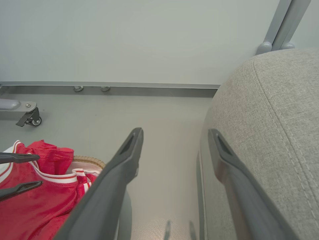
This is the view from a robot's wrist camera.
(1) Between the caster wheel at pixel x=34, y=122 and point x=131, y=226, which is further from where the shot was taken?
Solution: the caster wheel at pixel x=34, y=122
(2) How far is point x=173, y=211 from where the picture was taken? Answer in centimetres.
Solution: 39.4 centimetres
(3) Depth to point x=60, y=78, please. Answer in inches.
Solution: 23.5 inches
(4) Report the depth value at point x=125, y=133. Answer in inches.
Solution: 21.6 inches
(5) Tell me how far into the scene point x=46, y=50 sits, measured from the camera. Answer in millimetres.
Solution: 519 millimetres
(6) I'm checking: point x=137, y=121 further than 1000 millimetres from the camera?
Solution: no
